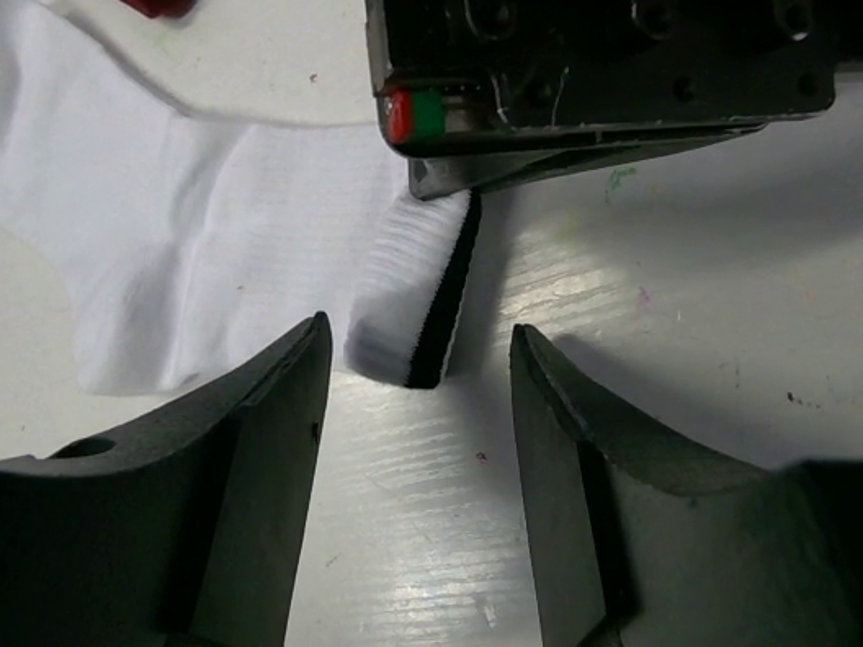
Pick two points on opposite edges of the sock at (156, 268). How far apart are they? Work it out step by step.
Actual size ≈ 9.6 cm
Opposite edges: (111, 393), (212, 117)
Apparent size = √((212 − 111)² + (393 − 117)²) = 294 px
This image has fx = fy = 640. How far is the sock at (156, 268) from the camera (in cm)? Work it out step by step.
Depth = focal length × actual size ÷ apparent size = 640 × 9.6 ÷ 294 = 20.9 cm
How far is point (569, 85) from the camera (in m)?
0.073
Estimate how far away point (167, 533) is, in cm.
6.4
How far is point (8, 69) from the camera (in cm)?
27.0
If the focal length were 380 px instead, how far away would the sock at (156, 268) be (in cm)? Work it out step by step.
Depth = focal length × actual size ÷ apparent size = 380 × 9.6 ÷ 294 = 12.4 cm
